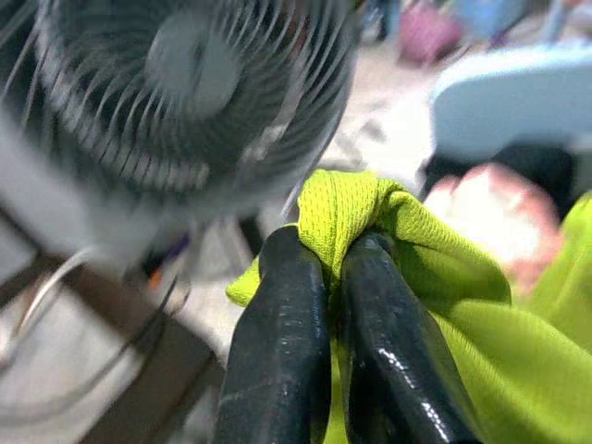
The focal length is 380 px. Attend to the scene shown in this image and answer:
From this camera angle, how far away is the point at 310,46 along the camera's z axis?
310mm

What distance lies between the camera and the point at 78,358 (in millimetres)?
499

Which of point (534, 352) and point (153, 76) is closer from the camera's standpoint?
point (534, 352)

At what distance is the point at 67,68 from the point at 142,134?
0.068 metres

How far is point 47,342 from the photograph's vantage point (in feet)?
1.739

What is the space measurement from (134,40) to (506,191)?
30.3 centimetres

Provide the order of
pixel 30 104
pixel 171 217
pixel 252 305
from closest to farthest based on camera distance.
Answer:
pixel 252 305 < pixel 30 104 < pixel 171 217

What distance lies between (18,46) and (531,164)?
402mm

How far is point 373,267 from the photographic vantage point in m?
0.069

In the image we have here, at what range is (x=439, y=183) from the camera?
327 millimetres

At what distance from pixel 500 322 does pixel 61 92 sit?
0.319 metres

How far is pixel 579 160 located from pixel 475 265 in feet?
0.991

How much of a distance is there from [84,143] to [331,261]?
297 millimetres

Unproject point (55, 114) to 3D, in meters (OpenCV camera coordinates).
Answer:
(-0.184, -0.082, 0.285)

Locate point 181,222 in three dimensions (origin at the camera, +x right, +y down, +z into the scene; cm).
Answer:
(-10.8, 0.0, 34.9)

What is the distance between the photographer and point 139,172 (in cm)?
33.0

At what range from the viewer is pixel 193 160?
340mm

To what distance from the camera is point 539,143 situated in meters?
0.325

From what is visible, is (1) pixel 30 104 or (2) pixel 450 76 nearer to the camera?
(1) pixel 30 104

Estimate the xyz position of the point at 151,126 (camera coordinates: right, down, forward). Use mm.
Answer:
(-123, -80, 314)

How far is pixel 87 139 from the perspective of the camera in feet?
0.990

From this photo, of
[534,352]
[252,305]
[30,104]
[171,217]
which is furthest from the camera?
[171,217]

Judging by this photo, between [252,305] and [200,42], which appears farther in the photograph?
[200,42]
